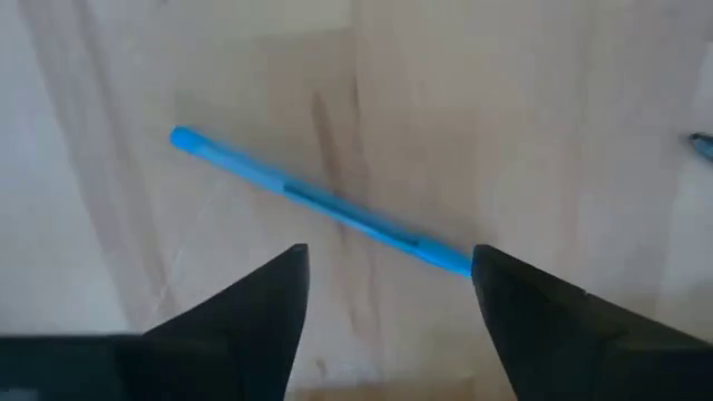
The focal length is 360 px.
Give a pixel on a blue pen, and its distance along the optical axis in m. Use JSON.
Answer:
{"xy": [323, 203], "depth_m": 0.153}

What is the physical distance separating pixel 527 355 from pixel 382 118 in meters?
0.10

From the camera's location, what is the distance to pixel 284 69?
0.14 m

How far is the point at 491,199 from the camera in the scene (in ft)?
0.52

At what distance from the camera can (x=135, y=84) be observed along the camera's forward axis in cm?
13.8

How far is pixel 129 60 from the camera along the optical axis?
0.445ft

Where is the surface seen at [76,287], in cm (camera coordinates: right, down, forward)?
(-12.8, 4.1, 16.4)

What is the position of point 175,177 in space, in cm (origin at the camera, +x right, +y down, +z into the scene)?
(-7.5, -0.9, 15.0)

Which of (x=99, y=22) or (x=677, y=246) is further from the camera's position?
(x=677, y=246)

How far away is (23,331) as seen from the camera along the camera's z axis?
0.558 ft

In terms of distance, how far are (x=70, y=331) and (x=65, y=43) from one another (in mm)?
130

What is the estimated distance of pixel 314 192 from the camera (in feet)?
0.51

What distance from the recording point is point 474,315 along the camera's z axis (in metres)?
0.18

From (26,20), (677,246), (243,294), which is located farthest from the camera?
(677,246)

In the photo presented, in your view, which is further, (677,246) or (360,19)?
(677,246)

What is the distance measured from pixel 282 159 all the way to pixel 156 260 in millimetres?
74

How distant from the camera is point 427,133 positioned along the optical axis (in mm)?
148

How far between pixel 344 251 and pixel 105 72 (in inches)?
4.66
